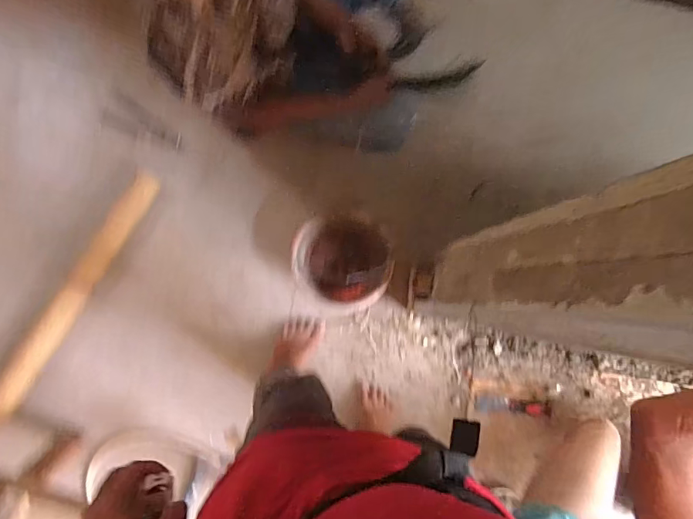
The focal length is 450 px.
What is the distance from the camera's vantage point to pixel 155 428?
1.14 m

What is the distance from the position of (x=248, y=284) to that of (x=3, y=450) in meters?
0.72

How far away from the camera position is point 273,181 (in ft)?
3.92

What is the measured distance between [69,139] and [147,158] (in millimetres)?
256

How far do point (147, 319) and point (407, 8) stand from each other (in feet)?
3.37

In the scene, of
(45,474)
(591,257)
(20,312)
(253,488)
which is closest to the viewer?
(253,488)

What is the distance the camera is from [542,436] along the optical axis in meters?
1.19

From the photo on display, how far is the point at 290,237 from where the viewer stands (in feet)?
4.01

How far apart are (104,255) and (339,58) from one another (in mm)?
792

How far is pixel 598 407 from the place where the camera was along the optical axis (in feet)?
4.04

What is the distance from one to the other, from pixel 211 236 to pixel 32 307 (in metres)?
0.54

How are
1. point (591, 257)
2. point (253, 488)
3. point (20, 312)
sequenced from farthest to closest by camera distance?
point (20, 312), point (591, 257), point (253, 488)

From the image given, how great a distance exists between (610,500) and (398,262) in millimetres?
776

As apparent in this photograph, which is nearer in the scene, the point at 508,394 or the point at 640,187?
the point at 640,187

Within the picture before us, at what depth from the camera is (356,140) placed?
1.23 metres

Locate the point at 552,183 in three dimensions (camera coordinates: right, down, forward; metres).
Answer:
(0.551, -0.203, 1.212)

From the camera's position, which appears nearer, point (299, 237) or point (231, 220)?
point (299, 237)

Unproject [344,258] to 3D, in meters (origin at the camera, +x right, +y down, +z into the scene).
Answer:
(-0.005, -0.002, 1.172)

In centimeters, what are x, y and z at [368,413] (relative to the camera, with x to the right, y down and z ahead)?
(5.8, 40.9, 119.1)

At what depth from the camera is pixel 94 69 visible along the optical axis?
1202mm

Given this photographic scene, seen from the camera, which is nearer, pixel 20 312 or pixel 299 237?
pixel 299 237

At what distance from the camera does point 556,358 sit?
1.24 metres

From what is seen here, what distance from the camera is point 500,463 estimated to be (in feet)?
3.89
